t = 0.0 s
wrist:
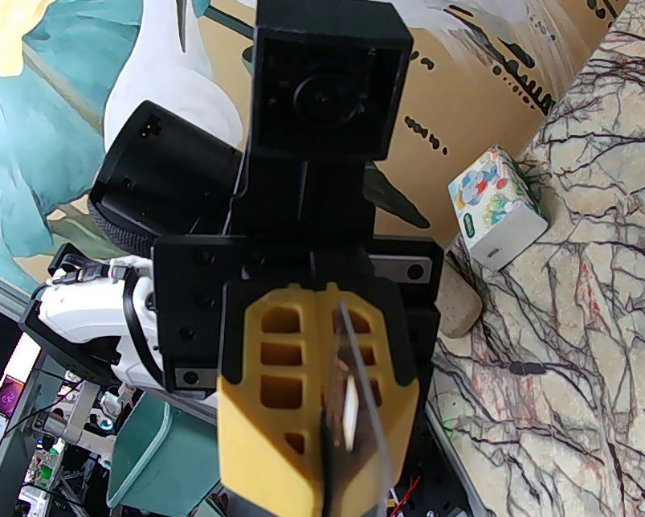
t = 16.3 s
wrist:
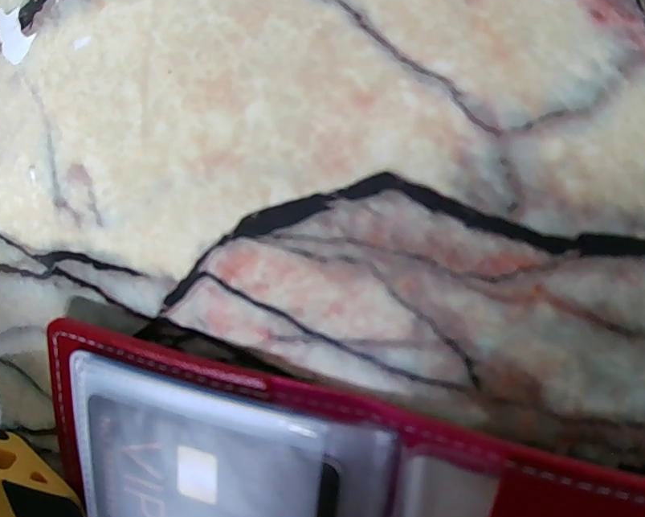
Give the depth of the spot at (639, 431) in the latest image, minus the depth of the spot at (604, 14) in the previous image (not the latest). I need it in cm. -63.5cm.
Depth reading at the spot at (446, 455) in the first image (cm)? Around 51.7cm.
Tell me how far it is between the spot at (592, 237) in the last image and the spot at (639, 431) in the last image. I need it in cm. Around 3.1cm.
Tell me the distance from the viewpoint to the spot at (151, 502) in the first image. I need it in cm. Around 91.1cm.
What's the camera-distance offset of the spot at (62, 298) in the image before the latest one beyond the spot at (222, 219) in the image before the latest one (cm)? Around 13.2cm.
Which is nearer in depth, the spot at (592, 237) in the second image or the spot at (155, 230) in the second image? The spot at (592, 237) in the second image.
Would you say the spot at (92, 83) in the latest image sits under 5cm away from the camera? No.
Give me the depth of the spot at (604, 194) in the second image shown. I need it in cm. Around 7.0cm.
